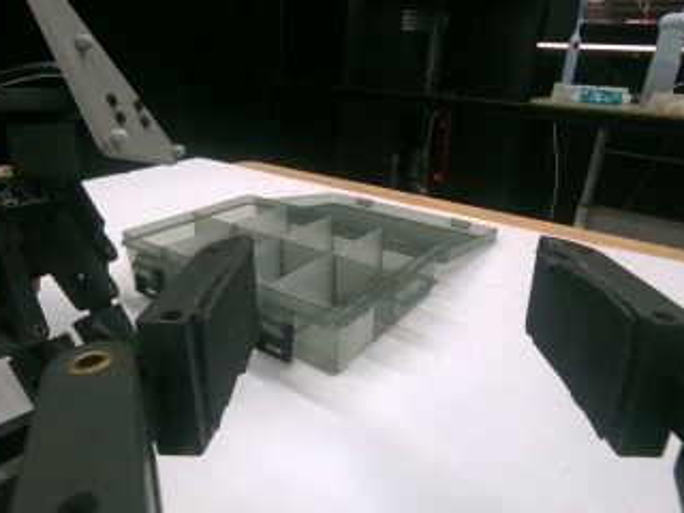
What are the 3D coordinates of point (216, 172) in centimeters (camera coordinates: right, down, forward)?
(-18.0, -12.2, 68.0)

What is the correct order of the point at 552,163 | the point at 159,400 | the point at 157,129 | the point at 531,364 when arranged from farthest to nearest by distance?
1. the point at 552,163
2. the point at 531,364
3. the point at 157,129
4. the point at 159,400

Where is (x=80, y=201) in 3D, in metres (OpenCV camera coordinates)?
(-0.126, -0.026, 0.228)

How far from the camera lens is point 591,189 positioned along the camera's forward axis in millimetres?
1519

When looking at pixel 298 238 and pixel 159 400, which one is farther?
pixel 298 238

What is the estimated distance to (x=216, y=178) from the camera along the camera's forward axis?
2.120 ft

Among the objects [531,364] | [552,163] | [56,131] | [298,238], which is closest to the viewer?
[56,131]

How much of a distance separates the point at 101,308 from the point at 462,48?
2.030 meters

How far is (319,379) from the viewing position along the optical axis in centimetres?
25.4

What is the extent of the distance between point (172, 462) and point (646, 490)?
0.660ft

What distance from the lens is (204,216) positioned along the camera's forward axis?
384mm

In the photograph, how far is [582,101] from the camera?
1229 mm

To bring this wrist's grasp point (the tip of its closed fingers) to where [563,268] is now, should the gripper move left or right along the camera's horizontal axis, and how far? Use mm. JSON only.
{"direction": "right", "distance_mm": 31}

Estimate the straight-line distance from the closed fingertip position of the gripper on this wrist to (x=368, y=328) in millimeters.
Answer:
164

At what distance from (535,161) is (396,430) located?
5.639 ft

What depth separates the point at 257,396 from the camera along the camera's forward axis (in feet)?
0.789

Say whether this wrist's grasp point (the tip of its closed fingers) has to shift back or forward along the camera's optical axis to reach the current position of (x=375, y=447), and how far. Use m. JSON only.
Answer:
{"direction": "forward", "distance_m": 0.098}

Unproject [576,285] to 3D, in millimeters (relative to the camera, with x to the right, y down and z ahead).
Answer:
(44, 5, 85)

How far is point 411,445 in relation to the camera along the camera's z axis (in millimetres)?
212

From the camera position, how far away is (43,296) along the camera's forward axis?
0.334 metres

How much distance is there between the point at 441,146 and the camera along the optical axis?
6.866ft

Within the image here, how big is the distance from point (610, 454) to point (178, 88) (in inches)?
61.79

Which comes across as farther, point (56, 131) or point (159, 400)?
point (56, 131)

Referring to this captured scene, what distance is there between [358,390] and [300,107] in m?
1.482

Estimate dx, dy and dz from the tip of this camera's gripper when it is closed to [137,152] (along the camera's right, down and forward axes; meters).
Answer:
(-0.094, -0.048, 0.076)

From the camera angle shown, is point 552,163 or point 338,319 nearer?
point 338,319

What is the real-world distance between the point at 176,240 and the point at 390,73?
1432 millimetres
